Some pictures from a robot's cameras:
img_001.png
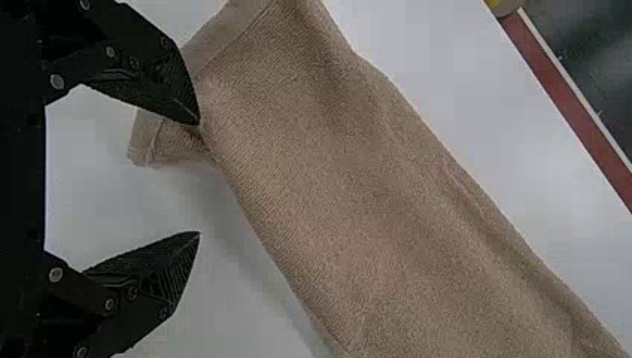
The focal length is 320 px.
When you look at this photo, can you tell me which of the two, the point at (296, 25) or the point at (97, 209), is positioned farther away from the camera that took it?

The point at (296, 25).

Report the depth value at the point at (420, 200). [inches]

10.5 inches.

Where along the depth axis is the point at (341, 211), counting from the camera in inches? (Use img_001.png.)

9.6 inches.

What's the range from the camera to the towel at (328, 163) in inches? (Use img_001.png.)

9.8 inches.

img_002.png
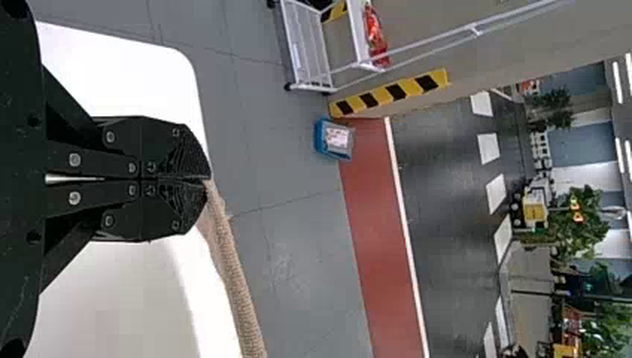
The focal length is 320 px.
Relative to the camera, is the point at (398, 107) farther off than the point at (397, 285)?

No.

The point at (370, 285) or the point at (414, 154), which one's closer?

The point at (370, 285).

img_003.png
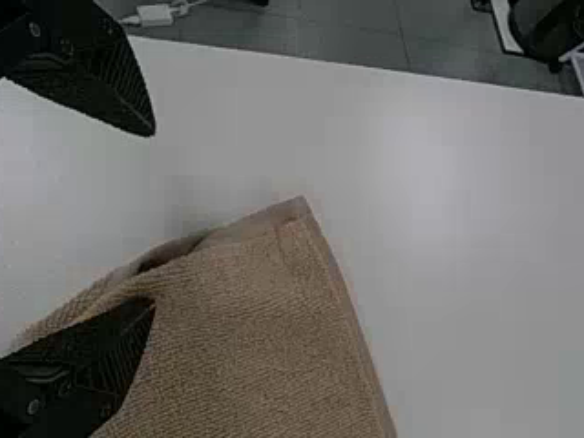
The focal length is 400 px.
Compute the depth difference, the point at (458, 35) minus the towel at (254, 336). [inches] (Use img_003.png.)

54.2 inches.

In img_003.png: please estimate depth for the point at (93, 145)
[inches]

9.0 inches.

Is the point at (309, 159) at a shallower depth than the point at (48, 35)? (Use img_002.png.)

No.

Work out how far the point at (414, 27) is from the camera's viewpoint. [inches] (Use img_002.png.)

73.7 inches.

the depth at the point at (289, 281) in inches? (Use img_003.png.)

9.1 inches.

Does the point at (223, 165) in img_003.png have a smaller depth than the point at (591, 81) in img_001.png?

Yes.

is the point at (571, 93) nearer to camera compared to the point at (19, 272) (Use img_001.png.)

No.

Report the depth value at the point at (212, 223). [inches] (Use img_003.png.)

9.3 inches.

